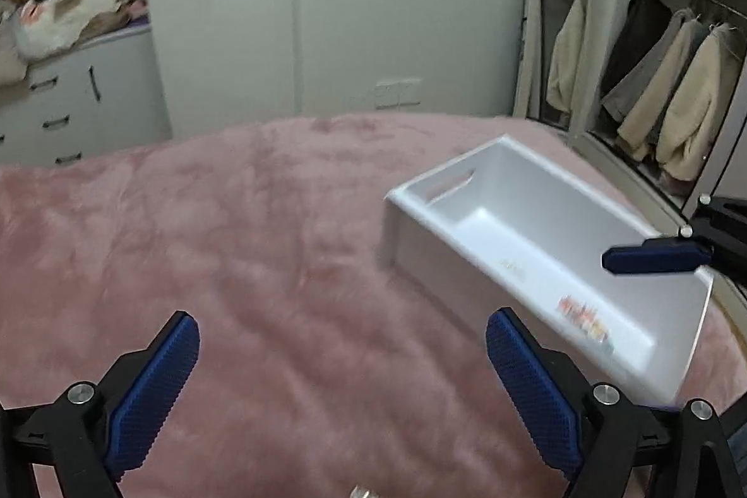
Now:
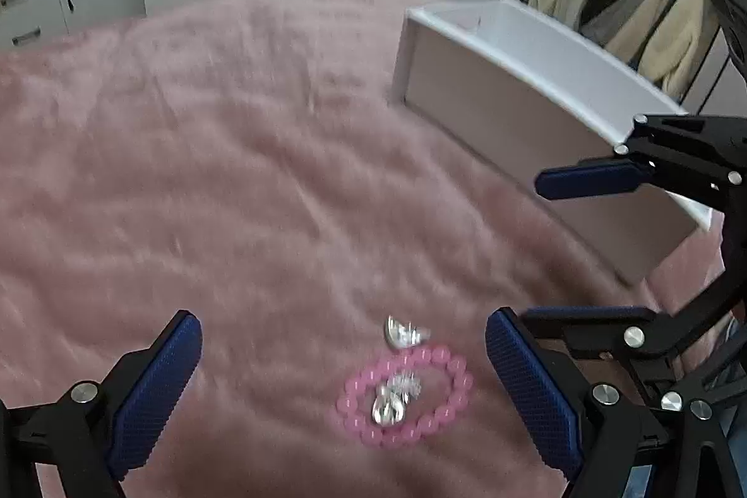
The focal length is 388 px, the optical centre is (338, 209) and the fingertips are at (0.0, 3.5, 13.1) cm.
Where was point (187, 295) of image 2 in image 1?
[186, 461]
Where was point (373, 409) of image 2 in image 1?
out of view
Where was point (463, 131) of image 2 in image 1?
[449, 299]
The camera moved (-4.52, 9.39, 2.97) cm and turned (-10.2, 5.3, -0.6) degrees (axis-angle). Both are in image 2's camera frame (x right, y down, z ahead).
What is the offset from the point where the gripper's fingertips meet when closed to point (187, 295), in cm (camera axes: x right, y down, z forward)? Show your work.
Same point in image 1: (186, 461)
Lens distortion: too large to triangulate
Depth by eye ≈ 22.9 cm
Right of the camera ≈ -9.6 cm
Down from the camera ≈ 5.5 cm
Offset = (right, down, depth) - fingertips = (-9.6, 5.5, 22.9) - (0.0, 3.5, 13.1) = (-9.6, 2.0, 9.8) cm
If I closed now, would that point be between the fingertips? no
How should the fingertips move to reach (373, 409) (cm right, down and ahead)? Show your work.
Same point in image 1: out of view, so can't triangulate
Depth by eye ≈ 19.9 cm
Right of the camera ≈ 2.0 cm
Down from the camera ≈ 11.4 cm
Offset = (right, down, depth) - fingertips = (2.0, 11.4, 19.9) - (0.0, 3.5, 13.1) = (2.0, 7.9, 6.8) cm
If I closed now, would that point be between the fingertips? no
